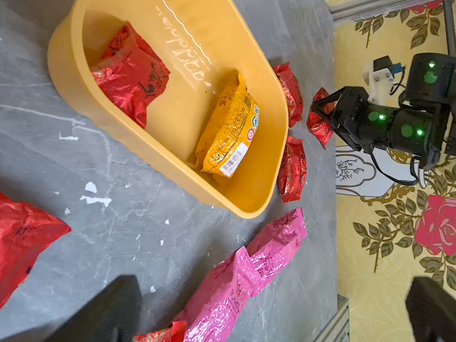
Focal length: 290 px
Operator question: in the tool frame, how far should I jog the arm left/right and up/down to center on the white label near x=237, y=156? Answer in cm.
Left by 3.6 centimetres / down by 8.5 centimetres
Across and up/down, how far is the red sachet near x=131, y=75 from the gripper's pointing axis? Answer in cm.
Left by 9.9 centimetres / up by 2.8 centimetres
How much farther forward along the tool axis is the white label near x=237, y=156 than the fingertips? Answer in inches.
~8.6 inches
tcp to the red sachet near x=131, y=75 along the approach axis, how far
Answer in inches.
~5.5 inches
